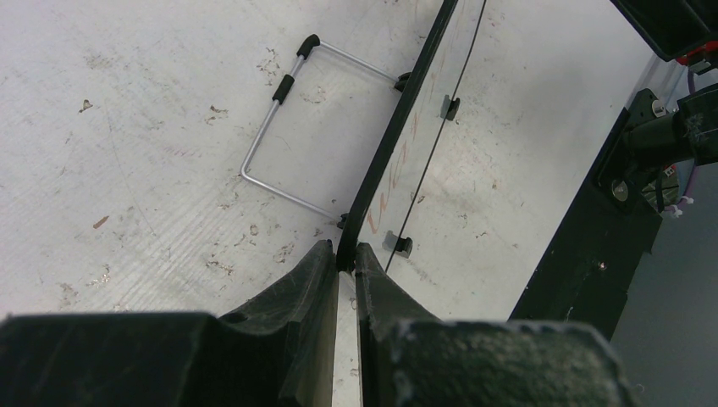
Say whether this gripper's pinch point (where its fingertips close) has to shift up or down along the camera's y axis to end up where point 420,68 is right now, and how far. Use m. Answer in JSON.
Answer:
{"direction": "up", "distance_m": 0.072}

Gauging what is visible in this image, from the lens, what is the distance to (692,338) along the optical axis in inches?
18.67

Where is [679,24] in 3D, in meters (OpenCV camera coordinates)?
(0.192, -0.109, 0.215)

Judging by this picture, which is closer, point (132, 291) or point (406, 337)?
point (406, 337)

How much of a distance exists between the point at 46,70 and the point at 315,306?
1.074ft

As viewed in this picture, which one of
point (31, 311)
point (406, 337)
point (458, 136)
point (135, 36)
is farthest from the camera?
point (458, 136)

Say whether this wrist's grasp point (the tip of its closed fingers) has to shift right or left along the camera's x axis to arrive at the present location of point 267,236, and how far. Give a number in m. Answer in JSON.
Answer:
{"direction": "left", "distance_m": 0.072}

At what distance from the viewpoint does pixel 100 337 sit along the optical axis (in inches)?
1.33

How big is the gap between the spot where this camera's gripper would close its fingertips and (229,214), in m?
0.19

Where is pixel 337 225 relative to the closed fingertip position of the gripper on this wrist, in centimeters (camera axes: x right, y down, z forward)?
(-1.3, -0.2, 18.4)

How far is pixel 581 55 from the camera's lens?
495 mm

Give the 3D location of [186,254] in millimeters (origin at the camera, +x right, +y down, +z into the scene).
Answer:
(-135, 37, 290)

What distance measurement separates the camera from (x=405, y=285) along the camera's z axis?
0.35 m

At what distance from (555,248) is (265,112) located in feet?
1.16

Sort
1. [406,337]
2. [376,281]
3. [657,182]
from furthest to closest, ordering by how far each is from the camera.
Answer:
[657,182]
[376,281]
[406,337]

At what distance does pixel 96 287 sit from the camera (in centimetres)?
26.6

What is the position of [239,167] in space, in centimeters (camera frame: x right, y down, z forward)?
(-10.2, -3.5, 31.6)

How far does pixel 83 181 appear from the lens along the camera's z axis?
0.28m

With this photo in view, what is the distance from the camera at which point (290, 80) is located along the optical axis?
341mm

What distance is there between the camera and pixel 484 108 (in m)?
0.42

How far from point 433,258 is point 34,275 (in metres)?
0.32

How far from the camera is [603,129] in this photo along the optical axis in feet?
1.59

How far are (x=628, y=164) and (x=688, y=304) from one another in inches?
8.09

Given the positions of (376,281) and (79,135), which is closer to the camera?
(376,281)

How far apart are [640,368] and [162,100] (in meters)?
0.59

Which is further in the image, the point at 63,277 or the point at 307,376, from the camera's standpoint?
the point at 63,277

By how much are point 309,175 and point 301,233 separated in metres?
0.05
